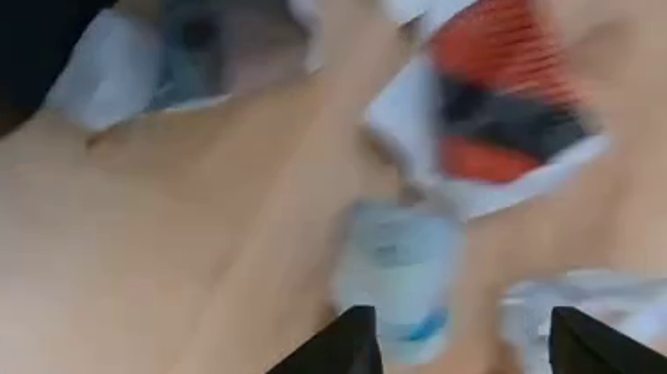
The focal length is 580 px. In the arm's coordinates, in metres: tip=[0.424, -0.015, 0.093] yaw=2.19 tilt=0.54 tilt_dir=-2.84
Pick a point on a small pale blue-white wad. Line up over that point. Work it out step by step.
Small pale blue-white wad: at (396, 271)
Going straight down, the gripper lands at: (413, 333)
Offset right in the image ~ -0.006 m
Offset up in the image ~ 0.018 m
Image right, in the arm's axes = (cos(yaw), sin(yaw)) = (cos(2.19), sin(2.19)) = (-0.580, 0.814)
Image up, in the arm's axes = (-sin(yaw), cos(yaw)) = (-0.814, -0.580)
Move = offset right * image right + offset up * image up = -0.006 * (-0.580, 0.814) + 0.018 * (-0.814, -0.580) = (-0.011, -0.015) m
New position = tip + move = (0.424, -0.015) + (-0.011, -0.015) = (0.413, -0.030) m
Distance to move = sqrt((-0.011)**2 + (-0.015)**2) = 0.019 m
Lined up to begin with (within 0.02 m)? 0.019 < 0.02, so yes
